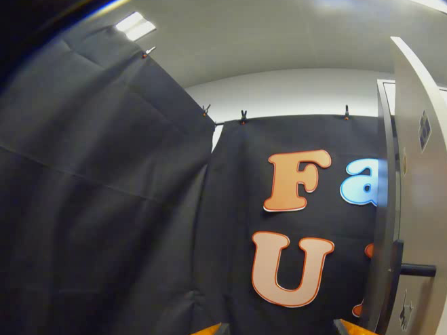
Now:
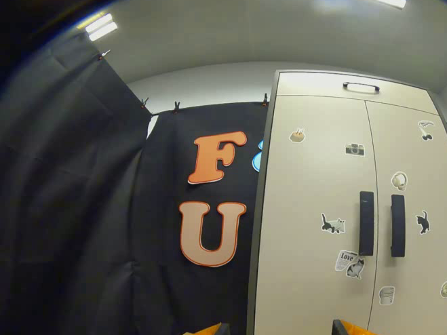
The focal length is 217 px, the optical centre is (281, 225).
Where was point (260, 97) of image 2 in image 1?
[339, 109]
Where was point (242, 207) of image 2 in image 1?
[329, 245]
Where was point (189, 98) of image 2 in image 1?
[257, 107]
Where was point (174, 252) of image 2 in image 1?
[244, 286]
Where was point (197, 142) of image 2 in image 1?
[272, 160]
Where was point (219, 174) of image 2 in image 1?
[301, 202]
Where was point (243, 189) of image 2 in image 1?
[331, 223]
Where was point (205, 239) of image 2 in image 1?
[282, 276]
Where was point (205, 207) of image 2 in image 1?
[284, 240]
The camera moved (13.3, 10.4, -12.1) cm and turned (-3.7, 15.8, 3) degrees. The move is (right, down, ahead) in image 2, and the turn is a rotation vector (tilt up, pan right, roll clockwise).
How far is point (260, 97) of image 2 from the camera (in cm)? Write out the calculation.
Same point in image 1: (339, 109)
Lens distortion: too large to triangulate
Estimated depth ≈ 119.9 cm
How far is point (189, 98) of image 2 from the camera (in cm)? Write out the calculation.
Same point in image 1: (257, 107)
Lens distortion: too large to triangulate
Estimated depth ≈ 122.9 cm
